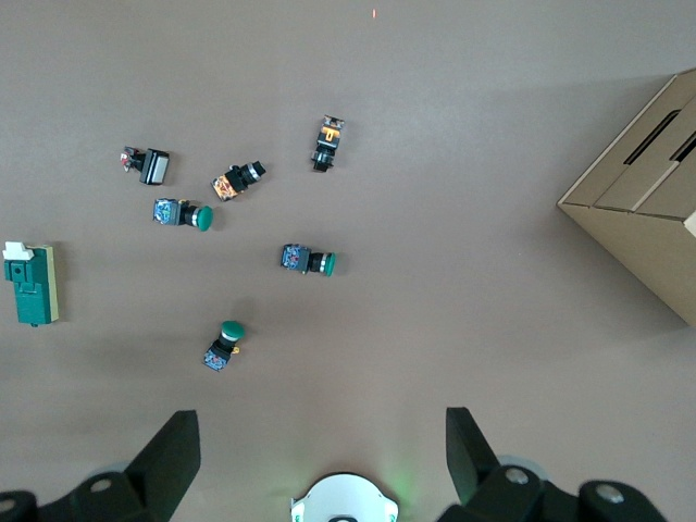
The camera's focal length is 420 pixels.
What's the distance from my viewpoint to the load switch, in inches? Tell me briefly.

The z-distance from the camera to the load switch is 25 inches.

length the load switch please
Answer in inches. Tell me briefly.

Physically, the load switch is about 5 inches in length.

